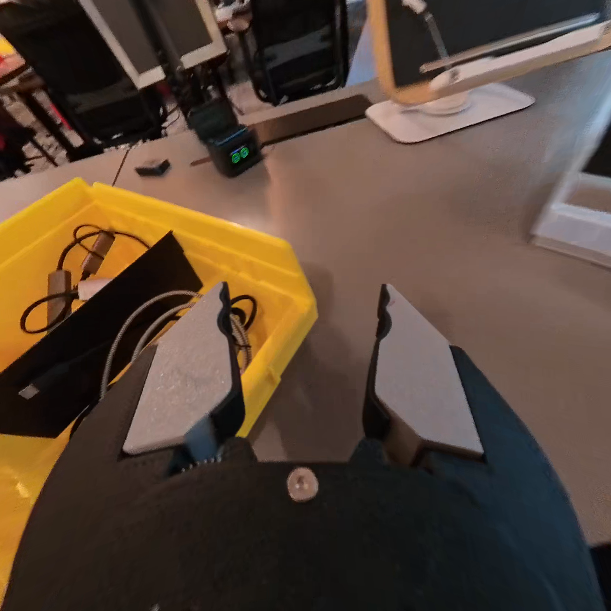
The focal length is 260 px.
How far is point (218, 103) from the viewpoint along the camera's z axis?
403mm

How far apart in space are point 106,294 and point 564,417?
35.3 cm

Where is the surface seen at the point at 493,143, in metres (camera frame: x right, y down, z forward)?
(0.267, -0.230, 0.365)

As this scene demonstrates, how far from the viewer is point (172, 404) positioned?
2.72 inches

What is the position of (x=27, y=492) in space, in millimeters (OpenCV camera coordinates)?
(-192, 129, 177)

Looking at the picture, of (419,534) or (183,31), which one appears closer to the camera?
(419,534)

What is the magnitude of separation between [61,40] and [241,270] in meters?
2.073

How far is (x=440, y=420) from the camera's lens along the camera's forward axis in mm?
65

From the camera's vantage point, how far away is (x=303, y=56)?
4.844ft

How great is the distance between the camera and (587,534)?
14.4cm

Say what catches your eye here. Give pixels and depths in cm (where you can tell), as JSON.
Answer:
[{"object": "cables", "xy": [132, 317]}, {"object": "grey desk", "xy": [413, 238], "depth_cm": 28.9}, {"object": "black flat panel", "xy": [99, 324], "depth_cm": 21.4}, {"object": "yellow bin", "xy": [264, 251], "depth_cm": 18.2}]

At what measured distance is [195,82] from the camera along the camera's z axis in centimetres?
213.3

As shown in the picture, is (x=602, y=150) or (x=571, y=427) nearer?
(x=571, y=427)

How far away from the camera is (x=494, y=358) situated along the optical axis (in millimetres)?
204

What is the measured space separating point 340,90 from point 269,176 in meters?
0.339

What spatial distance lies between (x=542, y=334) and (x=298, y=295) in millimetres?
201

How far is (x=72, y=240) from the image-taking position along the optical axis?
27.9cm

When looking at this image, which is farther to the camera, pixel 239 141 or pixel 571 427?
pixel 239 141
